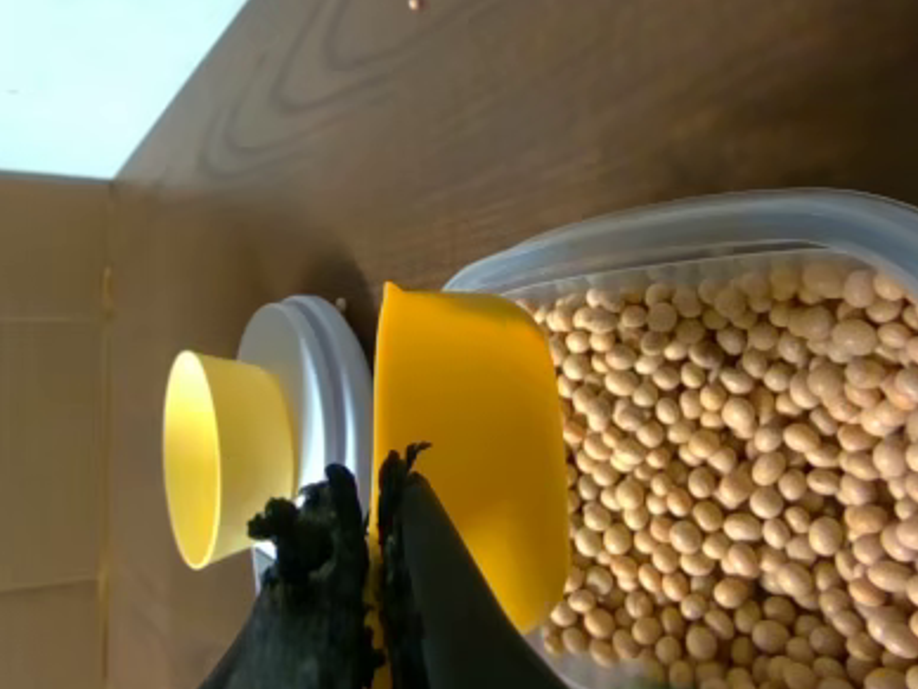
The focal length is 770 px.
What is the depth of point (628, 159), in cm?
26.2
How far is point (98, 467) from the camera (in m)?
1.149
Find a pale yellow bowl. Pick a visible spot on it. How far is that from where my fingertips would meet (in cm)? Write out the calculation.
Where the fingertips would meet: at (345, 548), depth ~ 9.5 cm
Pale yellow bowl: at (225, 439), depth ~ 38.4 cm
Ahead = object depth - fingertip depth = 38.4 - 9.5 = 28.9 cm
Right of the fingertips ~ -6.0 cm
Down from the fingertips ~ 5.2 cm
Total distance = sqrt(ahead**2 + right**2 + down**2) = sqrt(28.9**2 + (-6.0)**2 + 5.2**2) = 30.0 cm
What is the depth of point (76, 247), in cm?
117.7
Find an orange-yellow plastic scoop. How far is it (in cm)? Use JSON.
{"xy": [467, 398], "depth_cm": 12.3}
